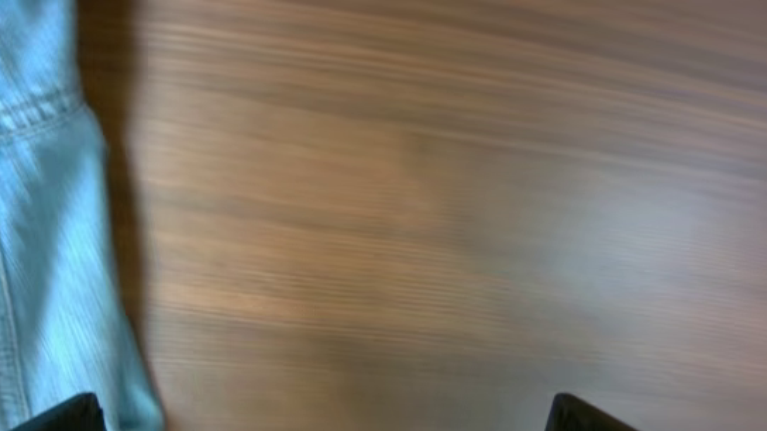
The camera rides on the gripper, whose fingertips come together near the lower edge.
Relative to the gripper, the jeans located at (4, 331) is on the left.
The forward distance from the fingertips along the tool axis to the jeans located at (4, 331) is 9.4 cm.
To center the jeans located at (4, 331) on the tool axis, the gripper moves 14.3 cm left and 4.7 cm down.
